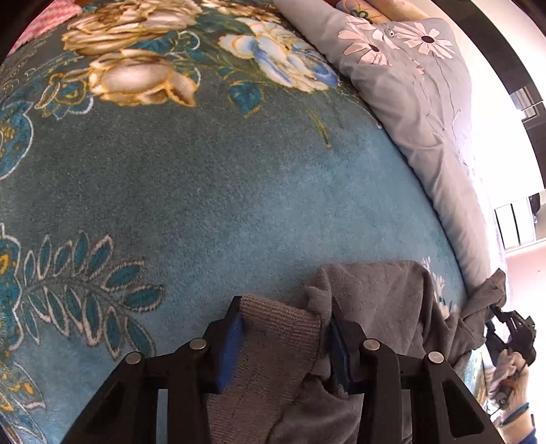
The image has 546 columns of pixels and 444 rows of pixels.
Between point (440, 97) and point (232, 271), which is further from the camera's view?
point (440, 97)

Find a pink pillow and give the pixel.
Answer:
(49, 16)

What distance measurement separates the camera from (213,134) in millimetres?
155

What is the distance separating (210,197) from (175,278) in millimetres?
56

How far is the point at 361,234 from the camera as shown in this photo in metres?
0.20

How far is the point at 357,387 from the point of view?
0.06 m

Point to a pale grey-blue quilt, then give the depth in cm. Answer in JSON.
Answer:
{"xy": [404, 78], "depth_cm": 25.3}

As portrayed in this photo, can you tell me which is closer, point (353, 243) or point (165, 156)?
point (165, 156)

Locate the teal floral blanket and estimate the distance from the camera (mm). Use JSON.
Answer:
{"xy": [205, 187], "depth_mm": 142}

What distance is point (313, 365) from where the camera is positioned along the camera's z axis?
0.329ft

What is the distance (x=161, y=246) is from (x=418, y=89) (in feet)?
2.00

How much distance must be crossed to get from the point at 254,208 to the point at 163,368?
0.12 meters

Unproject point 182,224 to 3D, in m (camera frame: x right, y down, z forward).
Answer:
(-0.055, 0.001, 0.127)

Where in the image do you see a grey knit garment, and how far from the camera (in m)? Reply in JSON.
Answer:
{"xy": [379, 296], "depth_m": 0.162}

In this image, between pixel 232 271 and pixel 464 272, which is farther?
pixel 464 272

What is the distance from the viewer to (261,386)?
9.9 cm

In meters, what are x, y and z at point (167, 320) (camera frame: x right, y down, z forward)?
(-0.059, 0.053, 0.103)

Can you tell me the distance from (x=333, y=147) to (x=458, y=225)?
266 mm

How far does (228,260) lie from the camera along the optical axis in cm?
13.3

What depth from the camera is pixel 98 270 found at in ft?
0.30

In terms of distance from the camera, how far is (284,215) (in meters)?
0.17
